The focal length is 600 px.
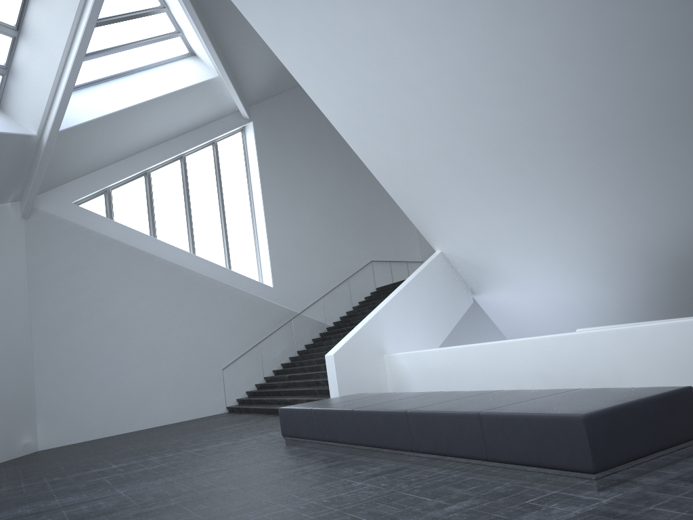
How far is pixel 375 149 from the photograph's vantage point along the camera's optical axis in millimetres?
14098

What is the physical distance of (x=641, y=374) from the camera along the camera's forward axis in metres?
8.18

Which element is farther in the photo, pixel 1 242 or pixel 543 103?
pixel 1 242

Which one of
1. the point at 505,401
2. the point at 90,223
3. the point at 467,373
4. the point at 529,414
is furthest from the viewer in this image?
the point at 90,223

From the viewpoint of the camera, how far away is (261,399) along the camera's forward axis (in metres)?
16.3

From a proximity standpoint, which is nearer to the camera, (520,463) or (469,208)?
(520,463)

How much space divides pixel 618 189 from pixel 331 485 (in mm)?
7404

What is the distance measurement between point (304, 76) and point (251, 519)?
10.1 m

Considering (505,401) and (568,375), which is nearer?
(505,401)

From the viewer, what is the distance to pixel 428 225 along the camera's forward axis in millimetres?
16075

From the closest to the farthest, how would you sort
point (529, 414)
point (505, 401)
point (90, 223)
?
point (529, 414), point (505, 401), point (90, 223)

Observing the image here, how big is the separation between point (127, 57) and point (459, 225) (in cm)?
969

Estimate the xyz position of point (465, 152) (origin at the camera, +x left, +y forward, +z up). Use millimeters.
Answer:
(-2390, 12078, 2159)

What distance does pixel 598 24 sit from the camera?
7777 mm

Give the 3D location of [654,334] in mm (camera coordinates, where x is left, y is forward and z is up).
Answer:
(-4098, 7996, -987)

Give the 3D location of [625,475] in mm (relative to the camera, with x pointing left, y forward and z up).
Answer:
(-2171, 4668, -1676)

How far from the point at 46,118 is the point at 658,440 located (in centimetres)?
1329

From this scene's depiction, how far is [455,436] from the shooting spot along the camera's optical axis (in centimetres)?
579

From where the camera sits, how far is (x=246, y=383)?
1849 cm

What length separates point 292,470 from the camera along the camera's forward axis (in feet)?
23.1

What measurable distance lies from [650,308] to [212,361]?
11764 millimetres

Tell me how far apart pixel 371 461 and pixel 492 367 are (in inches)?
173

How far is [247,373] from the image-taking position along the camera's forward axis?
18.6 meters
